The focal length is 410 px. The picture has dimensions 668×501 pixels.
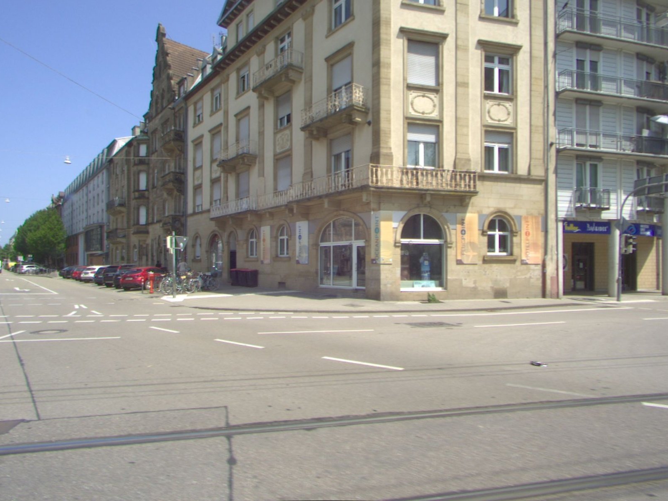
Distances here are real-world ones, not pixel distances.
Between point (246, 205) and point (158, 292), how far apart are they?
7.10 m

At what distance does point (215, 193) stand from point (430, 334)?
83.8ft

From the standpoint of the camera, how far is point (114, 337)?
868 cm

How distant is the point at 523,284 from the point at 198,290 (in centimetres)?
1724

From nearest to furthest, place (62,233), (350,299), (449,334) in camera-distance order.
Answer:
(449,334) → (350,299) → (62,233)

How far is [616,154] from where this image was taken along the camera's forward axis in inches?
825

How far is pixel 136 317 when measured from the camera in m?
12.5

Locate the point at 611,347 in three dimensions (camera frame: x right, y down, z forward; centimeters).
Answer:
(535, 181, 799)

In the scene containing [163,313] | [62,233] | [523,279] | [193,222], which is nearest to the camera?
[163,313]

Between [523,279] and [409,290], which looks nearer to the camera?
[409,290]

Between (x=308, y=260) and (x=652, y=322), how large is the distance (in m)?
14.4

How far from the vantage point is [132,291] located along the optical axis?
2457 cm

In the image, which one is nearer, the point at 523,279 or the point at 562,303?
the point at 562,303

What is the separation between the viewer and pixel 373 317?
13651 mm

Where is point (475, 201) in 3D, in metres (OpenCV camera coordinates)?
(6.50, -2.14, 19.03)

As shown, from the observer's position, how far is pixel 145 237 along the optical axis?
4446cm

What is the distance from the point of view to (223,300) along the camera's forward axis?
18.3 meters

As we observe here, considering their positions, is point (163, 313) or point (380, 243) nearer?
point (163, 313)

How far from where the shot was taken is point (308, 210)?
71.3 feet

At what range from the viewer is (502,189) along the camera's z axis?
19.4m

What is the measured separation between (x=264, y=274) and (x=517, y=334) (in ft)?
58.2

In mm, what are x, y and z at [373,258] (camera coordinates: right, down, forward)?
(1709, 329, 18012)

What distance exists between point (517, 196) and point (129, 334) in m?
17.5
